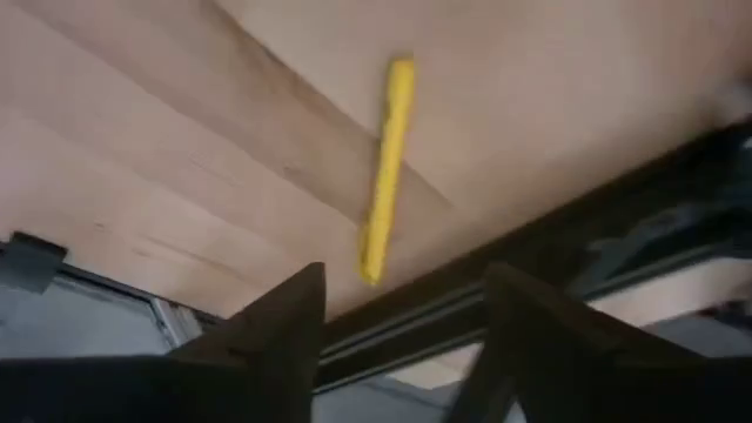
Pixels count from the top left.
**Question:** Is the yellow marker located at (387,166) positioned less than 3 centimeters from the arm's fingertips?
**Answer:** no

